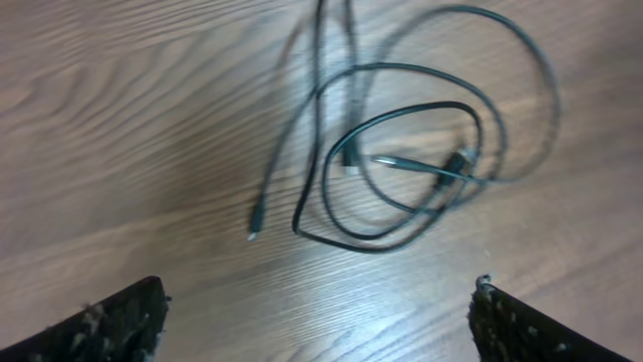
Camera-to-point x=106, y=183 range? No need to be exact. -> Somewhere near 26 centimeters.
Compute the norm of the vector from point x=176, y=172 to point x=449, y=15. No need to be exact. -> Around 25 centimeters.
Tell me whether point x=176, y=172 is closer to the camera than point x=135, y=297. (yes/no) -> No.
